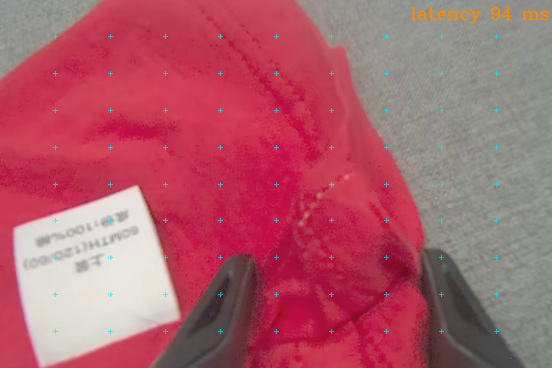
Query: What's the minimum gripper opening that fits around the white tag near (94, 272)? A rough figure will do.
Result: 3 cm
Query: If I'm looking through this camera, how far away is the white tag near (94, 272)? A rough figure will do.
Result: 10 cm
